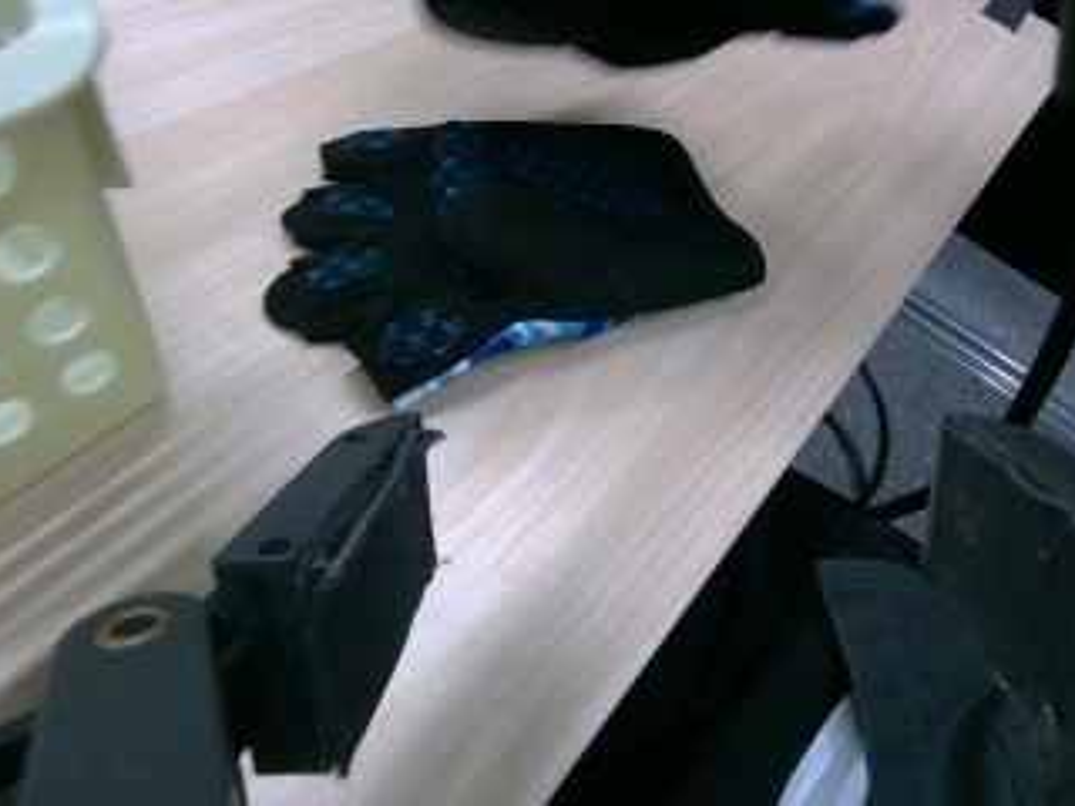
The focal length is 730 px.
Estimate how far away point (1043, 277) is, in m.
1.03
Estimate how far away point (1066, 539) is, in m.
0.07
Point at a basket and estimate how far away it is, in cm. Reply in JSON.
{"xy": [35, 361], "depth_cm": 11.8}
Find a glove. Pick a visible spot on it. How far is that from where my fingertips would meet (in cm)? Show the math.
Where the fingertips would meet: at (683, 451), depth ≈ 11.4 cm
Glove: at (495, 236), depth ≈ 17.8 cm
Ahead = object depth - fingertip depth = 17.8 - 11.4 = 6.4 cm
Right of the fingertips ≈ -4.0 cm
Down from the fingertips ≈ -4.8 cm
Straight-line distance = √(ahead² + right² + down²) = √(6.4² + (-4.0)² + (-4.8)²) = 8.9 cm
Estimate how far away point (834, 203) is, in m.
0.26
